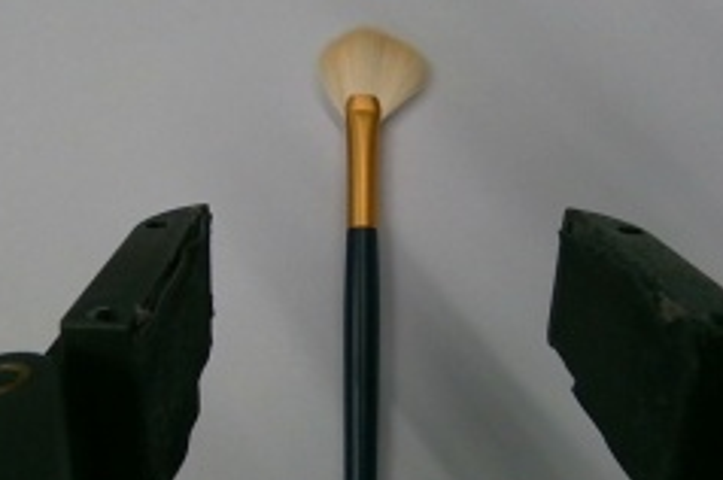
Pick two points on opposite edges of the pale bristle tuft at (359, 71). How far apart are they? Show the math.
Real size ≈ 2.8 cm
Edges: (319, 69), (422, 75)
Apparent size = √((422 - 319)² + (75 - 69)²) = 103 px
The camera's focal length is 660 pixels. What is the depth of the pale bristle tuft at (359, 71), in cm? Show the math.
Distance from the camera = focal length · real size / apparent size = 660 · 2.8 / 103 = 17.9 cm
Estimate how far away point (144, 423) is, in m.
0.069
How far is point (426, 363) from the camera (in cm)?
14.9
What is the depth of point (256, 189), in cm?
17.0
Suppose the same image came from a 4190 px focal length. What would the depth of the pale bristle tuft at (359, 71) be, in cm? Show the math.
Distance from the camera = focal length · real size / apparent size = 4190 · 2.8 / 103 = 113.9 cm
